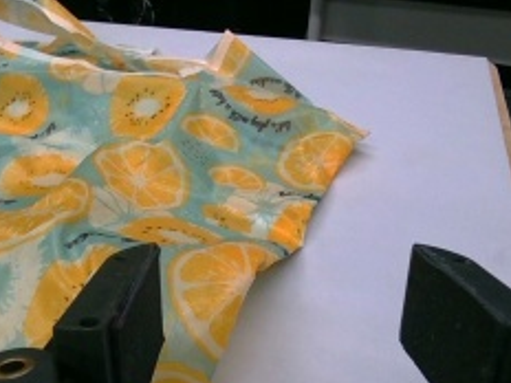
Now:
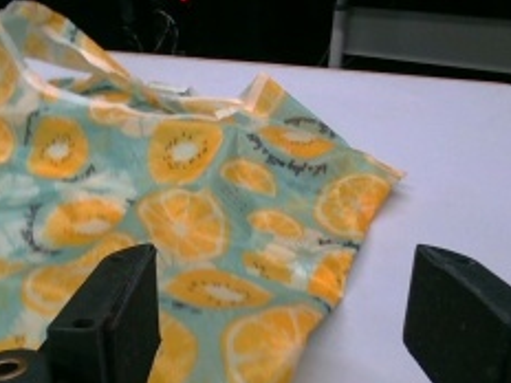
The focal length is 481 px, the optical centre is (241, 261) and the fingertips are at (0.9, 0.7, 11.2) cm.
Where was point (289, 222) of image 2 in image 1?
[251, 176]
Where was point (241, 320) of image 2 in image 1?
[190, 251]
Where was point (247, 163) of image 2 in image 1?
[210, 119]
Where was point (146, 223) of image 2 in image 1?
[103, 171]
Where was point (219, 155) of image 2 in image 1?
[181, 109]
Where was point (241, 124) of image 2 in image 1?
[205, 81]
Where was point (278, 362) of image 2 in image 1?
[226, 290]
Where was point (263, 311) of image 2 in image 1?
[213, 245]
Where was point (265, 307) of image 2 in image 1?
[217, 243]
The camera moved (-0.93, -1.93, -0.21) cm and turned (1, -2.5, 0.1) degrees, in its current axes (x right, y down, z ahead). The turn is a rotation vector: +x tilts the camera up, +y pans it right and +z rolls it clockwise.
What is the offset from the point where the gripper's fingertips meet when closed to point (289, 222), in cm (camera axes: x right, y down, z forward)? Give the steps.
Same point in image 1: (251, 176)
Lens distortion: small
With the camera's turn undone = (251, 176) rotated by (-1, 2.5, -0.1) degrees = (272, 184)
Shift in y = 184 - 222 = -38 px
Pixels from centre = 184 - 261 = -77 px
Depth = (focal length * move down - pixels from centre * move ahead) / shift = (481 * (-1.93) - (-77) * (-0.21)) / (-38) = (-928.33 - 16.17) / (-38) = -944.5 / (-38) = 24.9 cm
Right of the camera = (x - centre x) * depth / focal length = (289 - 241) * 24.9 / 481 = 2.5 cm
Down from the camera = (y - centre y) * depth / focal length = (222 - 261) * 24.9 / 481 = -2.0 cm
From the fingertips = (right, down, depth) - fingertips = (2.5, -2.0, 24.9) - (0.9, 0.7, 11.2) = (1.6, -2.7, 13.7) cm
Would the fingertips close on that exact spot? no
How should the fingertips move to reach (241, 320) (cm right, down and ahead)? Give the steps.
Same point in image 1: (190, 251)
Lens distortion: small
With the camera's turn undone = (190, 251) rotated by (-1, 2.5, -0.1) degrees = (211, 259)
Shift in y = 259 - 320 = -61 px
Pixels from centre = 259 - 261 = -2 px
Depth = (focal length * move down - pixels from centre * move ahead) / shift = (481 * (-1.93) - (-2) * (-0.21)) / (-61) = (-928.33 - 0.42) / (-61) = -928.75 / (-61) = 15.2 cm
Right of the camera = (x - centre x) * depth / focal length = (241 - 241) * 15.2 / 481 = 0.0 cm
Down from the camera = (y - centre y) * depth / focal length = (320 - 261) * 15.2 / 481 = 1.9 cm
From the fingertips = (right, down, depth) - fingertips = (0.0, 1.9, 15.2) - (0.9, 0.7, 11.2) = (-0.9, 1.2, 4.0) cm
Would the fingertips close on that exact spot? no
